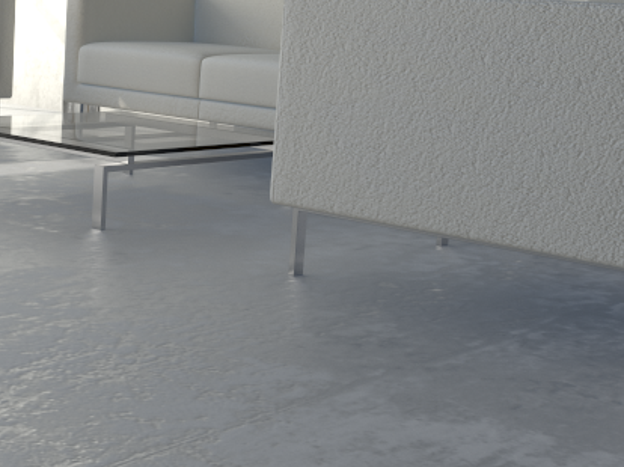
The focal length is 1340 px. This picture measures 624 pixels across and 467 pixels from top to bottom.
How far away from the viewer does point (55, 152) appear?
4.49 meters

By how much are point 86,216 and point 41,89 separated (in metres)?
2.83

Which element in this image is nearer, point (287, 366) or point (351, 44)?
point (287, 366)

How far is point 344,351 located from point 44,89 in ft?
13.3

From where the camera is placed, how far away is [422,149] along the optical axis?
2497 mm

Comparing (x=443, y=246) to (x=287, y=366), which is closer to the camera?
(x=287, y=366)

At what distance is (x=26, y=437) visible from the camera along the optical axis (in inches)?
66.4

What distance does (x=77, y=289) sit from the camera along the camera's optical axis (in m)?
2.52

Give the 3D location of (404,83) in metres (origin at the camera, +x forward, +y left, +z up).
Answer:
(2.51, -0.17, 0.28)

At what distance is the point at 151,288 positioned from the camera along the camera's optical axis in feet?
8.45

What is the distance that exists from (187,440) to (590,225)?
2.98ft

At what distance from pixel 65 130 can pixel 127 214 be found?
304mm

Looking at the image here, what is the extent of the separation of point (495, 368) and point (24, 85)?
169 inches

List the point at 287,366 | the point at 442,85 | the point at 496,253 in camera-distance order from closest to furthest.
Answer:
1. the point at 287,366
2. the point at 442,85
3. the point at 496,253

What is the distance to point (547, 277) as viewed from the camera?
2978 millimetres

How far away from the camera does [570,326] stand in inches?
100.0

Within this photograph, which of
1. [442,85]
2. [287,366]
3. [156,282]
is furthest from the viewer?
[156,282]

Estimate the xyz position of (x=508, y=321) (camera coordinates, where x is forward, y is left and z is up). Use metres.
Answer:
(2.54, -0.36, -0.16)

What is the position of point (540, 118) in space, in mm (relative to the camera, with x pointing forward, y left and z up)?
(2354, -393, 200)

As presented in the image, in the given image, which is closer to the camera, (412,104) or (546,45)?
(546,45)

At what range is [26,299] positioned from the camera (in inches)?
95.0

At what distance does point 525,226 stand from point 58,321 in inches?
32.8

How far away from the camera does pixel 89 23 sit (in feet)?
15.3
